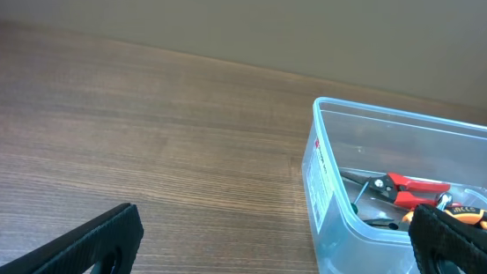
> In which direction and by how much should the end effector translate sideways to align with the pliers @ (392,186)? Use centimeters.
That's 14.6 cm to the right.
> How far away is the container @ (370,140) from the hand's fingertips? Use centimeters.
approx 29.9 cm
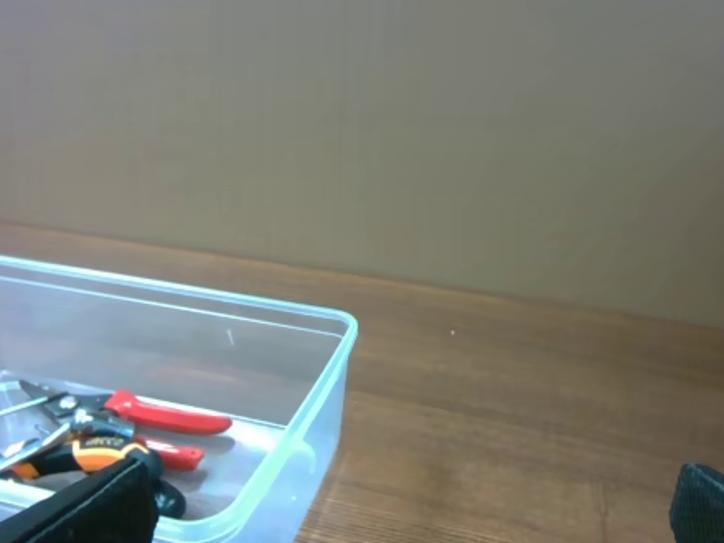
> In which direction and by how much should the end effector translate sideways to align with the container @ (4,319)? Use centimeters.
That's 31.5 cm to the left.
